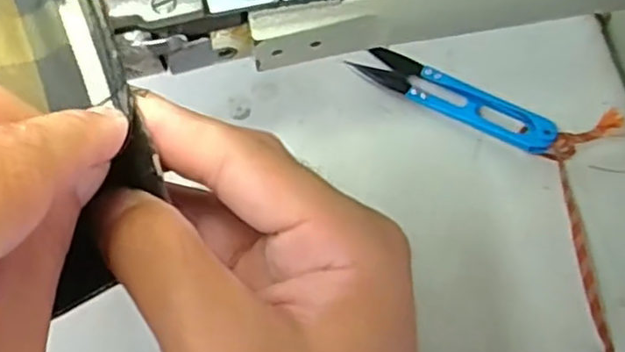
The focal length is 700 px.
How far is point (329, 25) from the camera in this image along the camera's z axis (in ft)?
0.703

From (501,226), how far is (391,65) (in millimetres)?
94

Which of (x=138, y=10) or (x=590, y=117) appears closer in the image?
(x=138, y=10)

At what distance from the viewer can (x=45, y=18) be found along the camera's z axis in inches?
7.63

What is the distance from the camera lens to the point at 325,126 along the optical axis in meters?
0.334

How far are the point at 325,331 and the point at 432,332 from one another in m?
0.156

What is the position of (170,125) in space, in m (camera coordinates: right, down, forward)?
(-0.039, -0.014, 0.191)

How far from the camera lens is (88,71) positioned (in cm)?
19.0

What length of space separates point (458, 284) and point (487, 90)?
3.72 inches

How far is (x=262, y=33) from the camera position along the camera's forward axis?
0.696ft

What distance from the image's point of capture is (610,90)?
335mm

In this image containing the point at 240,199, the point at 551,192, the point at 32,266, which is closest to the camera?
the point at 32,266

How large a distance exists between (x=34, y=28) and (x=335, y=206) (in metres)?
0.099

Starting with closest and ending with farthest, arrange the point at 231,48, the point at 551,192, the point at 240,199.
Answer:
the point at 240,199 < the point at 231,48 < the point at 551,192

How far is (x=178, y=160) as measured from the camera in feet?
0.629

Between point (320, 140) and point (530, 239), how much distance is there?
4.14 inches

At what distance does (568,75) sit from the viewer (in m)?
0.337

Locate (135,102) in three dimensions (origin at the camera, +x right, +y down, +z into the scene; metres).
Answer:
(-0.050, -0.021, 0.192)

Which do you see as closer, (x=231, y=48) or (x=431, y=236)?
(x=231, y=48)

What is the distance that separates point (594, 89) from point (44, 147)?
0.891ft

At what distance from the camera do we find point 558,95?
334 millimetres

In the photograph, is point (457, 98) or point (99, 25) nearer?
point (99, 25)

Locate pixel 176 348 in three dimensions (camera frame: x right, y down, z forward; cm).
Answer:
(-3.2, 4.0, 16.2)
